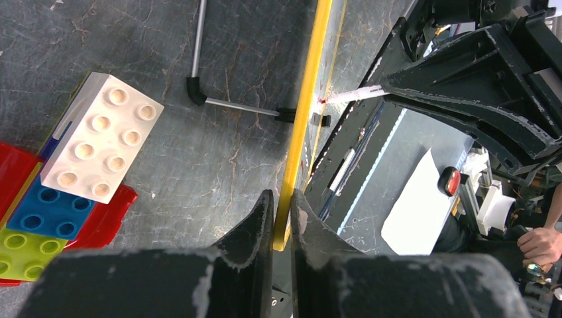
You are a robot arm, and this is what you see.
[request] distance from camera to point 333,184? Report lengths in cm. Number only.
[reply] 41.6
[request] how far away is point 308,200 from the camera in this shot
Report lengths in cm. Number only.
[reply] 38.9
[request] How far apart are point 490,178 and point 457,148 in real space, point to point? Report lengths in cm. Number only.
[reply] 30.2
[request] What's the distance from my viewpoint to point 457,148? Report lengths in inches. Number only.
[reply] 28.0
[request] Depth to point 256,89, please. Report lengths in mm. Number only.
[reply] 292
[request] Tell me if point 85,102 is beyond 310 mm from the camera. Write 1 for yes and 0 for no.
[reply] 0
